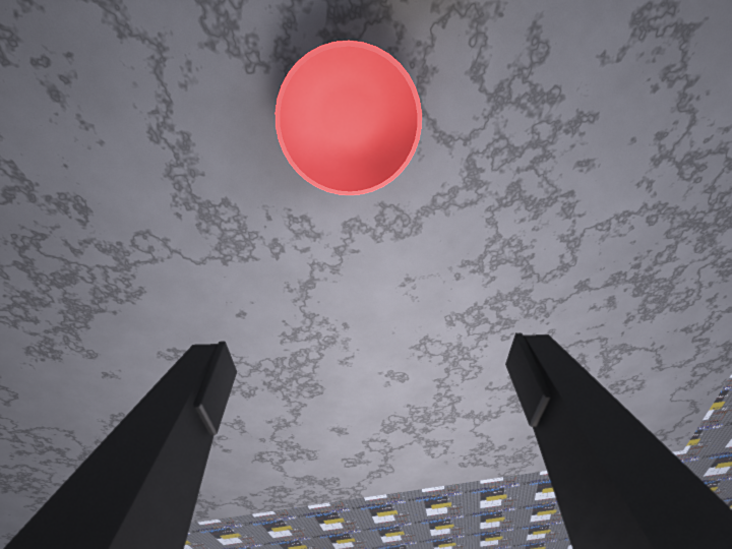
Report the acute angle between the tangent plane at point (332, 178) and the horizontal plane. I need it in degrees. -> 61 deg.
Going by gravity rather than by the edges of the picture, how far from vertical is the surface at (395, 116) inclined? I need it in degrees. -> 47 deg.
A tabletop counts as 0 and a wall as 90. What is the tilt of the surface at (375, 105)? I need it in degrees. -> 1 deg.
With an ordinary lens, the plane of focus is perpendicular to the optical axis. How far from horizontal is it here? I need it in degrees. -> 36 deg.
